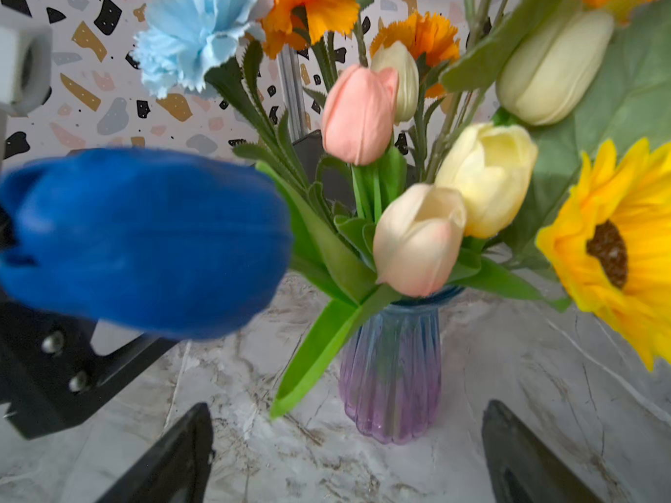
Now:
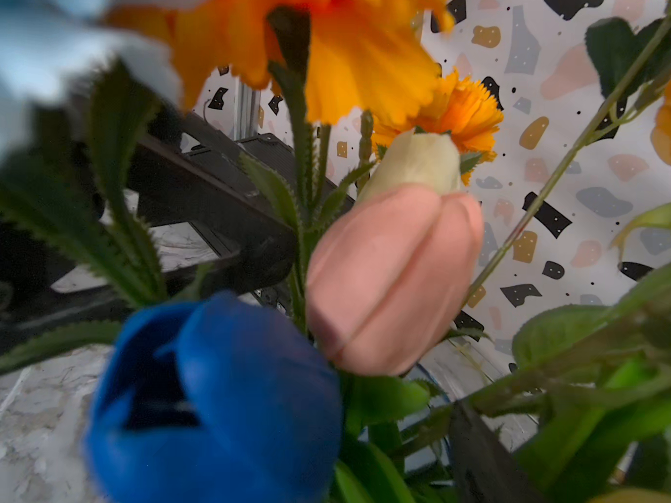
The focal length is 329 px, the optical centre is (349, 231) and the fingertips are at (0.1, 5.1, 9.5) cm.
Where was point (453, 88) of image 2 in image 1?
[416, 22]
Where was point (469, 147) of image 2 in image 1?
[442, 58]
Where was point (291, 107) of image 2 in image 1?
[309, 45]
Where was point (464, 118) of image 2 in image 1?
[431, 40]
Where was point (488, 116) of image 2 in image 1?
[444, 32]
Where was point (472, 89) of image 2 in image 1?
[432, 19]
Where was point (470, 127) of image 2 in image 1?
[436, 44]
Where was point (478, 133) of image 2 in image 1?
[444, 47]
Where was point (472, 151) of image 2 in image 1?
[443, 59]
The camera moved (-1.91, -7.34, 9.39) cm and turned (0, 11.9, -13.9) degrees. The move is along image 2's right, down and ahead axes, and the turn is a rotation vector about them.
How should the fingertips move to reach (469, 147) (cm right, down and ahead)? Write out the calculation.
In image 1: (442, 58)
Lens distortion: small, but non-square pixels can throw off triangulation
Depth by eye ≈ 17.2 cm
Right of the camera ≈ 6.3 cm
Down from the camera ≈ -4.1 cm
From the fingertips = (right, down, depth) - fingertips = (6.3, -4.1, 17.2) - (0.1, 5.1, 9.5) = (6.2, -9.2, 7.7) cm
Between the fingers? no
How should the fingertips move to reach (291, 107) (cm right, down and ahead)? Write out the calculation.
In image 1: (309, 45)
Lens distortion: small, but non-square pixels can throw off triangulation
Depth by eye ≈ 8.0 cm
Right of the camera ≈ -1.4 cm
Down from the camera ≈ -2.8 cm
From the fingertips = (right, down, depth) - fingertips = (-1.4, -2.8, 8.0) - (0.1, 5.1, 9.5) = (-1.5, -7.9, -1.5) cm
Between the fingers? no
